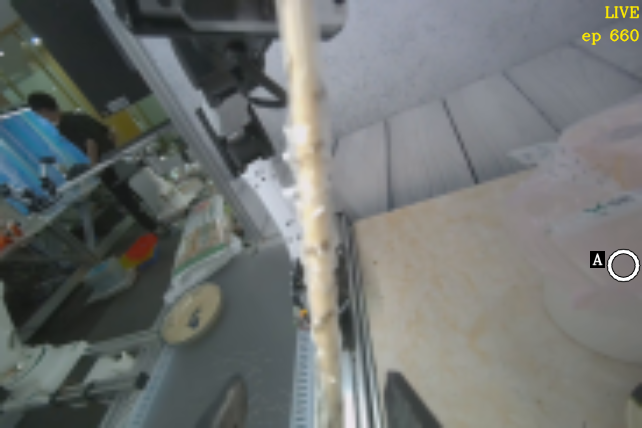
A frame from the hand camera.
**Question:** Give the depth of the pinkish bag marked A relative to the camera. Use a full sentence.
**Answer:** Measured from the camera, the pinkish bag marked A is 9.0 inches away.

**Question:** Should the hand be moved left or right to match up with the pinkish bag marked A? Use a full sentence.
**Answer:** In the photo, the pinkish bag marked A is found to the right of the gripper.

